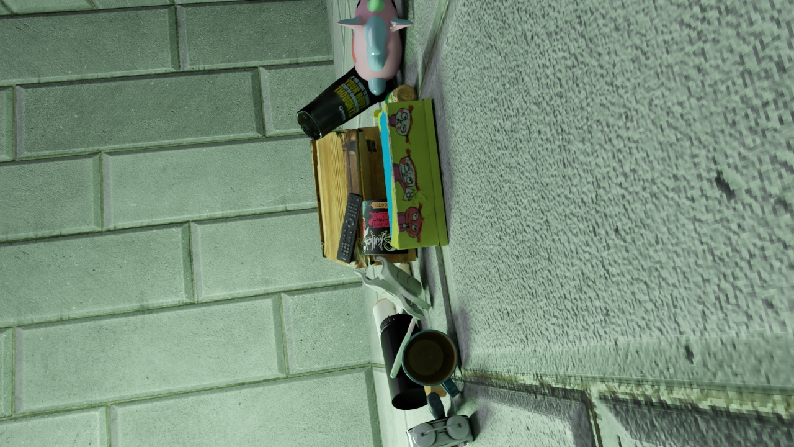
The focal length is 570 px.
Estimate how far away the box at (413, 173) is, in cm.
88.0
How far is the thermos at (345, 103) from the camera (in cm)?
113.5
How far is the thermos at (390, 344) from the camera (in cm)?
117.0
